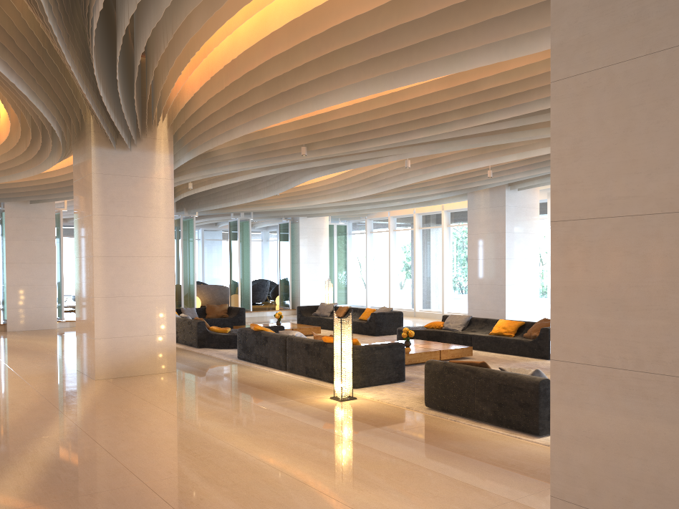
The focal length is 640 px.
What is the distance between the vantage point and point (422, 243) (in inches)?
842

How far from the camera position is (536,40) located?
5430 mm

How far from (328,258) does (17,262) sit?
1014cm

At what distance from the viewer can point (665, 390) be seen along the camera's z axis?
2.38 m

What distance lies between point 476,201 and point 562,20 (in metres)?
13.1

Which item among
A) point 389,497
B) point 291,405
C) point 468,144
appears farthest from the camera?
point 468,144

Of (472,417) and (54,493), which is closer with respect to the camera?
(54,493)

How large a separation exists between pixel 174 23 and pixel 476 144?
530 cm

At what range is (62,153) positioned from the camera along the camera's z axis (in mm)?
11146

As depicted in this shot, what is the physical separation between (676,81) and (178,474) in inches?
178

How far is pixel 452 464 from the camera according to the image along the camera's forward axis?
5262 millimetres

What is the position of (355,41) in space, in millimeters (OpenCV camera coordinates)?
(152, -1951, 5932)

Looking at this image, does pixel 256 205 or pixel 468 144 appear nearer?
pixel 468 144

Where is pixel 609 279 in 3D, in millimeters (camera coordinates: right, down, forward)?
(1120, 104, 2588)

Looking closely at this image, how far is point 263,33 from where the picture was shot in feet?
20.8

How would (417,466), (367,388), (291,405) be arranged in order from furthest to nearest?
(367,388) > (291,405) > (417,466)

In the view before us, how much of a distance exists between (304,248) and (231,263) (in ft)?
8.63

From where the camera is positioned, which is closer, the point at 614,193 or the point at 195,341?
the point at 614,193

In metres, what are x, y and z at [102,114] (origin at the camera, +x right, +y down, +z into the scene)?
(-2.95, -1.74, 8.18)

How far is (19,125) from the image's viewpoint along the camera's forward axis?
10.6 meters

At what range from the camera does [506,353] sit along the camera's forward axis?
38.8 feet

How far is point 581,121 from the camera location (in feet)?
8.90

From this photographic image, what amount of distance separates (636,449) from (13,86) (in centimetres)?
691
